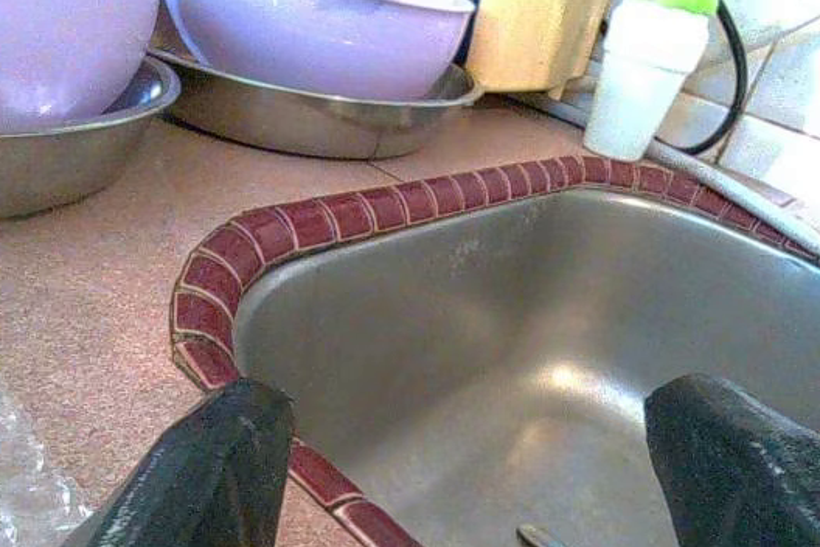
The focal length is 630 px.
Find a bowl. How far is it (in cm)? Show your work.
Position in the image: (367, 47)
Opposite edges: (188, 46), (457, 46)
Size in pixels = 457 - 188 = 269 px
Actual size ≈ 11.7 cm
Depth = focal length × actual size / size in pixels = 630 × 11.7 / 269 = 27.4 cm
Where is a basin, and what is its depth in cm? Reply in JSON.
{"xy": [466, 358], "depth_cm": 35.7}
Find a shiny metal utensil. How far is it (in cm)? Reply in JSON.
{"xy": [533, 536], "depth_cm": 33.6}
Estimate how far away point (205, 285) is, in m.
0.171
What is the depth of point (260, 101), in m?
0.237
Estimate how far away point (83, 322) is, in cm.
14.3
